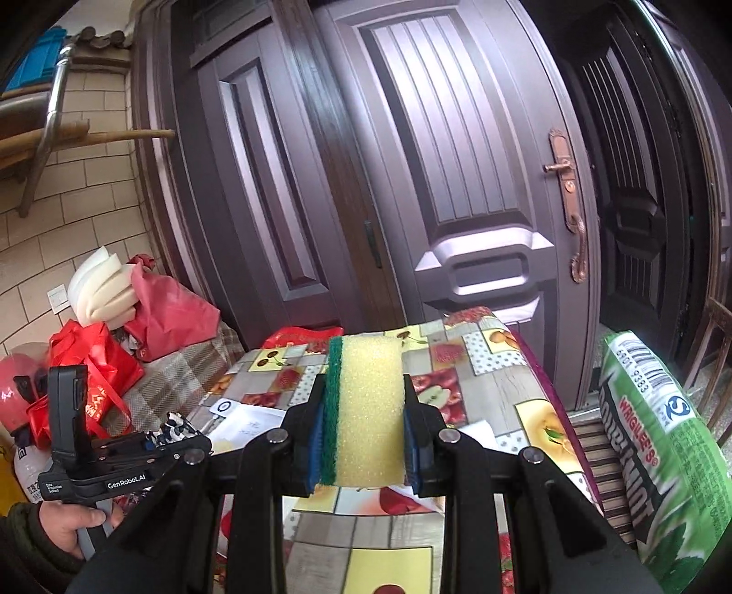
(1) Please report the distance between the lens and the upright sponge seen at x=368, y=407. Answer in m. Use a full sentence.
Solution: Seen from the camera, the upright sponge seen at x=368, y=407 lies at a depth of 0.10 m.
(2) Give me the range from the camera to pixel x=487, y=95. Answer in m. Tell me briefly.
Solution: Looking through the camera, pixel x=487, y=95 is about 0.67 m away.
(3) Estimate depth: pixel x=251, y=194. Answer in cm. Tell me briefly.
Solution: Measured from the camera, pixel x=251, y=194 is 99 cm away.
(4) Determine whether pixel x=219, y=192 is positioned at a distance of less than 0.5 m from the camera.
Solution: no
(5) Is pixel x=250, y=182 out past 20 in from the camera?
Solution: yes
